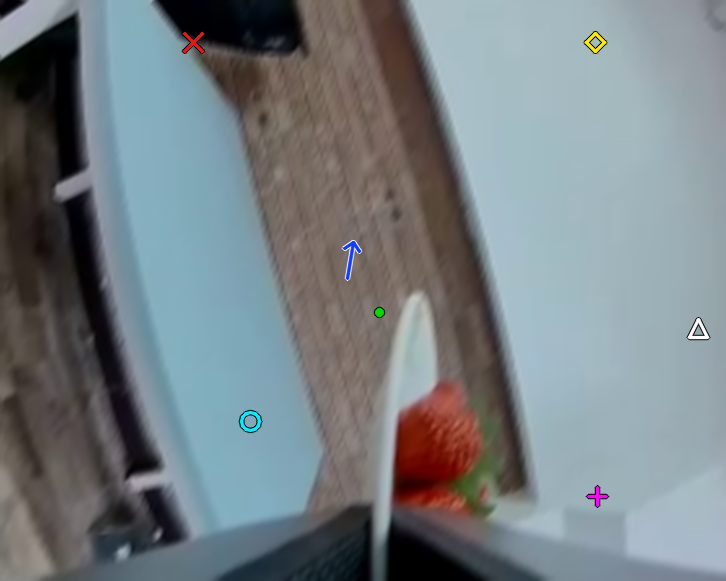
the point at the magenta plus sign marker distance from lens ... 104 centimeters.
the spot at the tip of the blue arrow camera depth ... 127 centimeters.
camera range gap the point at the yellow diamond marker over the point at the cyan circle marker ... 42 centimeters.
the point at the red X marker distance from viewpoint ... 126 centimeters.
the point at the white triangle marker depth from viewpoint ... 114 centimeters.
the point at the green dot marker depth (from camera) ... 126 centimeters.
